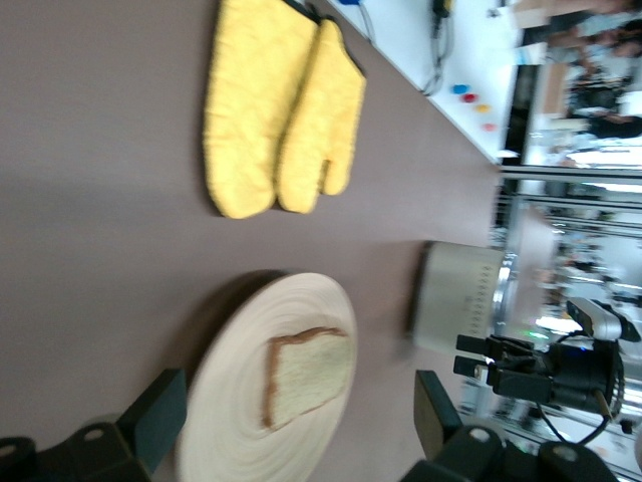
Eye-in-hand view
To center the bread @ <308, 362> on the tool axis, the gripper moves 12 mm left and 133 mm down.
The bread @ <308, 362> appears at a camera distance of 542 mm.
